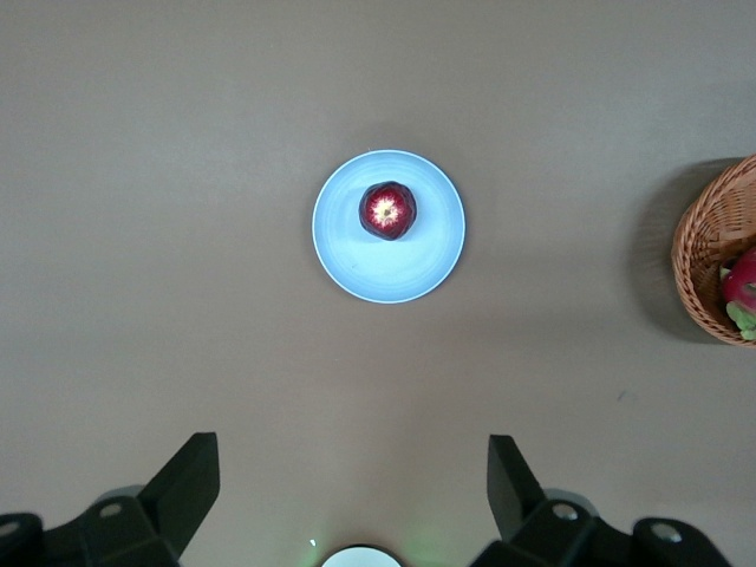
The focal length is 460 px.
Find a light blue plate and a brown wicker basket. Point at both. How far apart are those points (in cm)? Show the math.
Light blue plate: at (356, 261), depth ~ 62.8 cm
Brown wicker basket: at (703, 236), depth ~ 59.1 cm
Offset across the image ~ 45.5 cm
Depth offset = 62.8 - 59.1 = 3.7 cm
Total distance = sqrt(offset across the image**2 + depth offset**2) = sqrt(45.5**2 + 3.7**2) = 45.7 cm
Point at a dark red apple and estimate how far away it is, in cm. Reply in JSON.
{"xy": [389, 212], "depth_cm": 53.4}
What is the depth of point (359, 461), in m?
0.70
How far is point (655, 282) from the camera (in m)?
0.63
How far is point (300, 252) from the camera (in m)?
0.64
